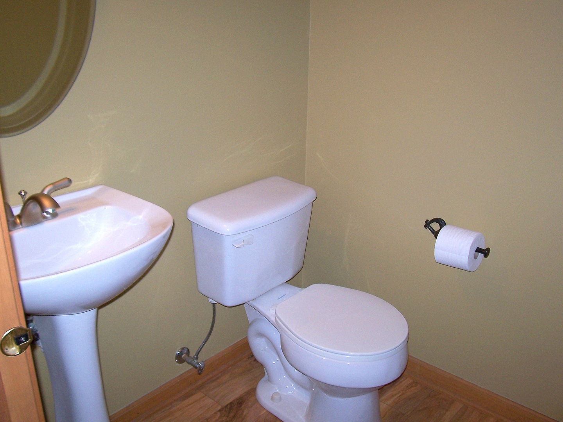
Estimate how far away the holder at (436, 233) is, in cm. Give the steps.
Endpoints: (425, 220), (487, 257)
Real size ≈ 23.1 cm
Apparent size = √((487 − 425)² + (257 − 220)²) = 72 px
Focal length ≈ 550 px
Distance from the camera = focal length × real size ÷ apparent size = 550 × 23.1 ÷ 72 = 176.5 cm
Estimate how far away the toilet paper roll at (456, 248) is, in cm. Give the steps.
Endpoints: (435, 243), (483, 256)
Real size ≈ 15.5 cm
Apparent size = √((483 − 435)² + (256 − 243)²) = 50 px
Distance from the camera = focal length × real size ÷ apparent size = 550 × 15.5 ÷ 50 = 170.5 cm
